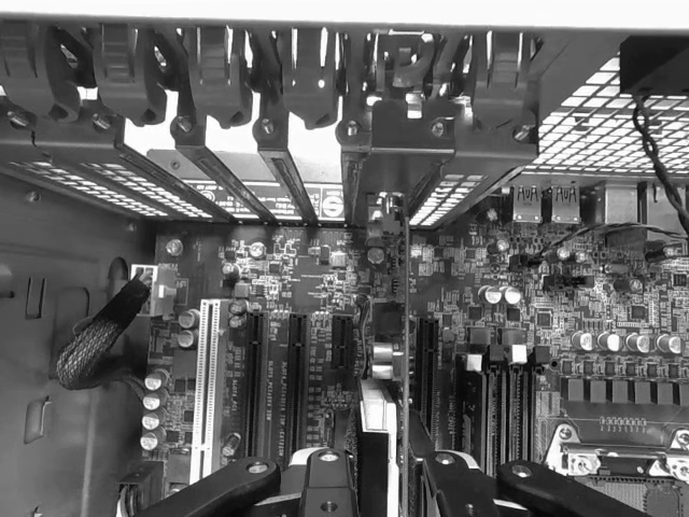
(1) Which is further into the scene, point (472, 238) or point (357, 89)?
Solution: point (472, 238)
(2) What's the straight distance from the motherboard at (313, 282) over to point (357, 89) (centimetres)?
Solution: ~12.1cm
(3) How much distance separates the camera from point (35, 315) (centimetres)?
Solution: ~14.4cm
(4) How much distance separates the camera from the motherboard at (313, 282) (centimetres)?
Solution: ~21.0cm
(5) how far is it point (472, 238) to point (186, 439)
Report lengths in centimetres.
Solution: ~17.1cm
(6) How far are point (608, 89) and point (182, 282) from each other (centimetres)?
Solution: ~18.9cm
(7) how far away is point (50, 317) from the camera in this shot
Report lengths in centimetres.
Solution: ~15.2cm
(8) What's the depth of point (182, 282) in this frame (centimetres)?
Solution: ~21.1cm
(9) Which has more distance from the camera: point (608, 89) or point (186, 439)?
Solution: point (186, 439)
